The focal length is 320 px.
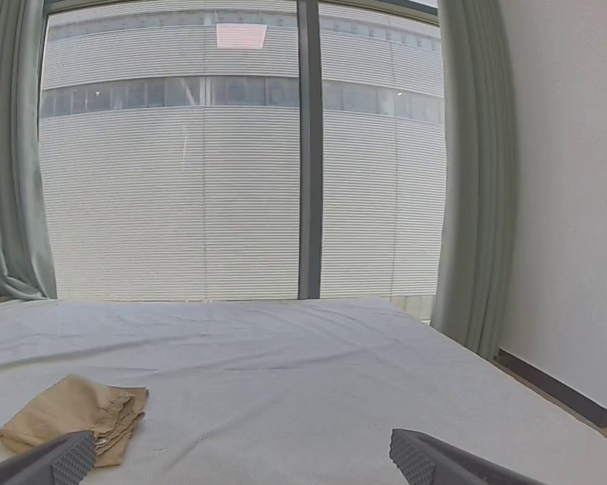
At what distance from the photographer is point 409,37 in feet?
5.504

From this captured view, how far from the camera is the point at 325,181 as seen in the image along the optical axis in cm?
155.7

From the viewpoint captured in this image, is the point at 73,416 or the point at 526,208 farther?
the point at 526,208

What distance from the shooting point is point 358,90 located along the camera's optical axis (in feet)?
5.206

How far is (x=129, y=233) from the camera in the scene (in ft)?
4.668

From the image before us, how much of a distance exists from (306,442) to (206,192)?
4.212 feet

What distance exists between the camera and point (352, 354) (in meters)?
0.903

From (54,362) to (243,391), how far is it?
0.537 metres

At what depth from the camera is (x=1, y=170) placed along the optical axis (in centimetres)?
104.2

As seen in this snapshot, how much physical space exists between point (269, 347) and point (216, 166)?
0.982 meters

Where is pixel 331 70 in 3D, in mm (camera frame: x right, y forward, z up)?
(166, 1556, 873)

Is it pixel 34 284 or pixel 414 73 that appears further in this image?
pixel 414 73

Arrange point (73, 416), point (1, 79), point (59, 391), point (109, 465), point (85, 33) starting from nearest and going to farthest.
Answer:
point (109, 465), point (73, 416), point (59, 391), point (1, 79), point (85, 33)

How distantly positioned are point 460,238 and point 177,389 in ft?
4.746

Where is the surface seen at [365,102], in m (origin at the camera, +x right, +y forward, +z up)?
(0.331, 1.595, 0.716)

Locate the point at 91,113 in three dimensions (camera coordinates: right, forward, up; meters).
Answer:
(-1.034, 1.329, 0.682)

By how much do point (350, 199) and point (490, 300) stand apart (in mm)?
924

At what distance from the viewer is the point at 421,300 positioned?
1.697 meters

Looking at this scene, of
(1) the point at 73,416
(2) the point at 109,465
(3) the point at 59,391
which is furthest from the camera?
(3) the point at 59,391

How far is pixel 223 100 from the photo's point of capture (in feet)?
4.978

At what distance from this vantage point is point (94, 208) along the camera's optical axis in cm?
136.1

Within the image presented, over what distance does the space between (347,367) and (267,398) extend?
0.864 ft

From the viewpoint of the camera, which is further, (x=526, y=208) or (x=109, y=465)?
(x=526, y=208)
